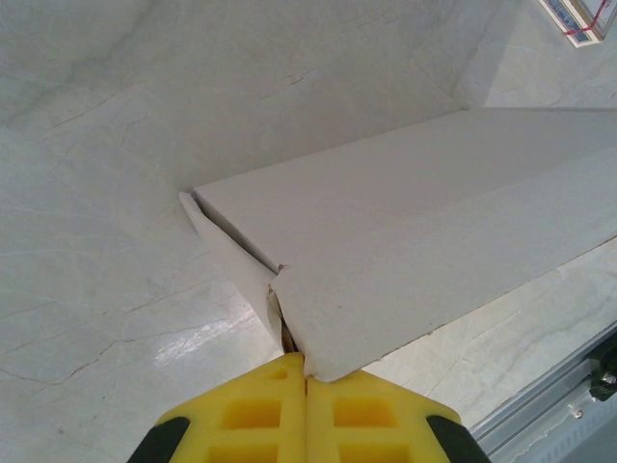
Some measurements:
(1) Up or down, going by the wrist camera, to point the end effector at the paper box at (369, 241)?
Solution: Up.
(2) Is the paper box at (369, 241) located on the left relative to the gripper in this image? Write 1 for yes and 0 for no.
Solution: 0
(3) How far must the end effector move forward until its tips are level with the paper box at (369, 241)?
Solution: 1.2 inches.
